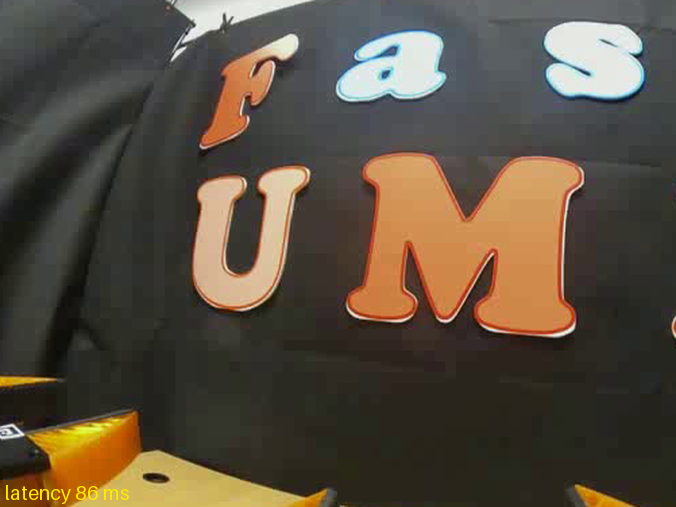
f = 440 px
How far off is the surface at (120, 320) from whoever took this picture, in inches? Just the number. 42.5
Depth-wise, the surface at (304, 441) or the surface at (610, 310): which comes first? surface at (610, 310)
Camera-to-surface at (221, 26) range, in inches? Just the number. 50.7
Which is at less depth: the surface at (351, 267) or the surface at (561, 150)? surface at (561, 150)
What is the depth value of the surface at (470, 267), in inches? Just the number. 26.9
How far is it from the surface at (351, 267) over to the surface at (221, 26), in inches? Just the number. 45.7
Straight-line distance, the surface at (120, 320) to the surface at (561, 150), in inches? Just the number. 44.9
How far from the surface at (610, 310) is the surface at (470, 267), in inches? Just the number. 9.6
